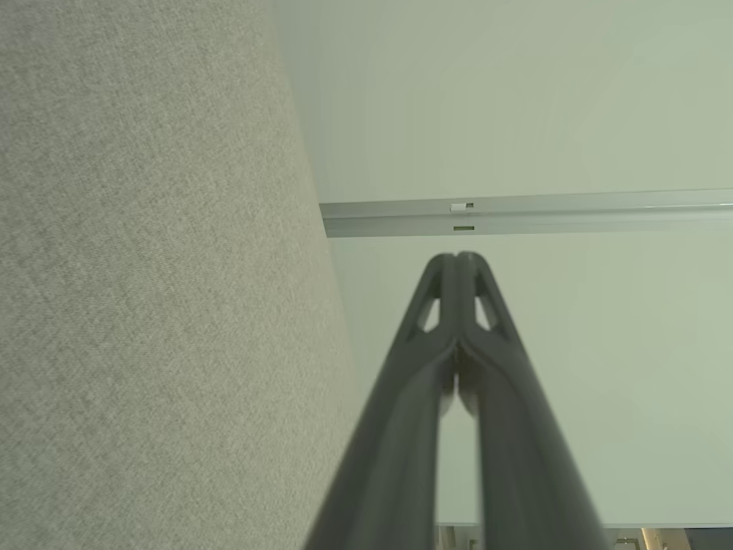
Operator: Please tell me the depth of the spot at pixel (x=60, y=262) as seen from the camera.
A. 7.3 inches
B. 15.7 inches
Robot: A. 7.3 inches
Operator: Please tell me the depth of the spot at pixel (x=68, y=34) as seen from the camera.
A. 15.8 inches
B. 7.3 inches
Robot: B. 7.3 inches
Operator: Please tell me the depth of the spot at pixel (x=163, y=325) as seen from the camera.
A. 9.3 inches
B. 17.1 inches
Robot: A. 9.3 inches
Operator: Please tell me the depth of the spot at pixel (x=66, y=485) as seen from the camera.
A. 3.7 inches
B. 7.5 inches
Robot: B. 7.5 inches
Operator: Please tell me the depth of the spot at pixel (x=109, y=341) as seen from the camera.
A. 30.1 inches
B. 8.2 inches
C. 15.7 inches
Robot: B. 8.2 inches
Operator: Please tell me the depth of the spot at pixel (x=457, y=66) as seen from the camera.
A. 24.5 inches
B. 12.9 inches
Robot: A. 24.5 inches
